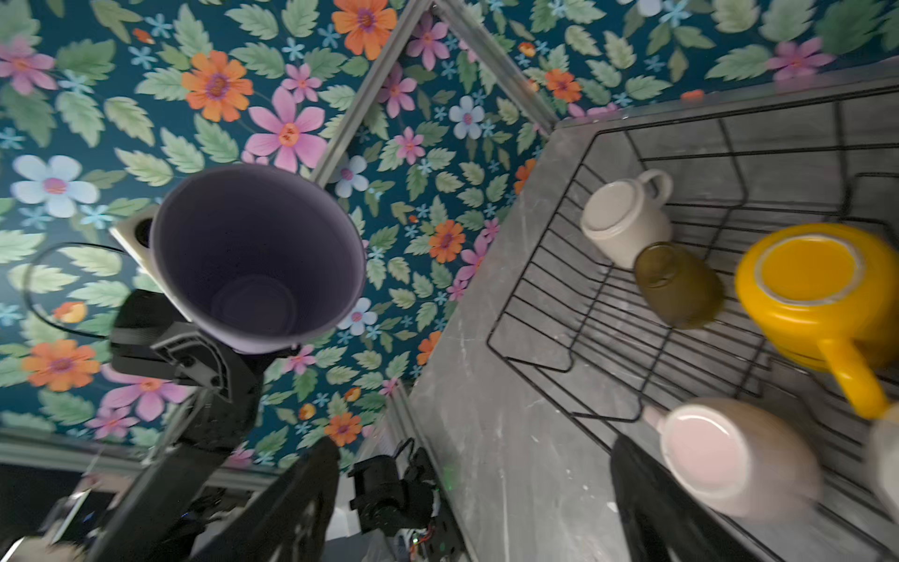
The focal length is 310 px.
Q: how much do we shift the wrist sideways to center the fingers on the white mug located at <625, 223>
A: right by 7.2 in
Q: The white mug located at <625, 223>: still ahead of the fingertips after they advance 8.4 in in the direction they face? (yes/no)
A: yes
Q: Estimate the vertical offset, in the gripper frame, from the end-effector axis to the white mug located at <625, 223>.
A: down by 1.0 in
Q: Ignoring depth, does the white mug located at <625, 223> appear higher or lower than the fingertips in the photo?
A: higher
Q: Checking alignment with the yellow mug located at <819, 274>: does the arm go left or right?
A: right
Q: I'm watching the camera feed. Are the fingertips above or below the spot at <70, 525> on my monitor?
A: above
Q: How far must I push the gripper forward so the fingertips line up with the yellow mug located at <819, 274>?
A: about 4.9 in
